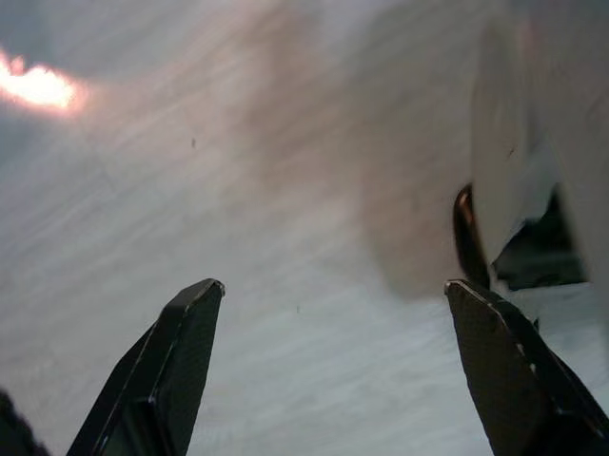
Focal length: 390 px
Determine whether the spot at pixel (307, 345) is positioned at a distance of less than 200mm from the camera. No.
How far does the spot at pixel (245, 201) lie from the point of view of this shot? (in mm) 452mm.
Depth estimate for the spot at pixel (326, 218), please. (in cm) 44.6cm.
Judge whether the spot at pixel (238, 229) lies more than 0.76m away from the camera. No.
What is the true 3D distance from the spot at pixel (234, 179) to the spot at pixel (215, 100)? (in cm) 8.9cm.
